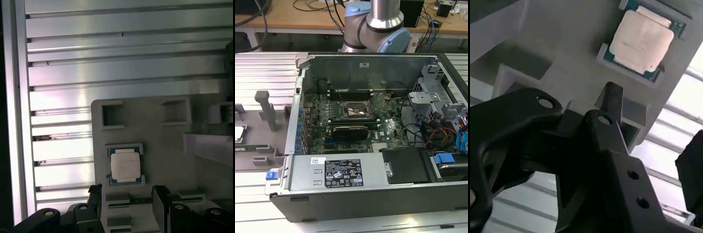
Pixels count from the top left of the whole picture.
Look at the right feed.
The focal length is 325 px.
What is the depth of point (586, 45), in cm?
27.7
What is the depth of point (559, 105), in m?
0.112
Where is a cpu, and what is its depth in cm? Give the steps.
Location: (640, 40)
Opposite edges: (628, 68), (655, 14)
Span in the image = √((655 - 628)² + (68 - 14)²) = 60 px
True span ≈ 4.8 cm
Distance from the camera = focal length × true span / span in the image = 325 × 4.8 / 60 = 26.0 cm
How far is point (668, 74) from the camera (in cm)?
28.8
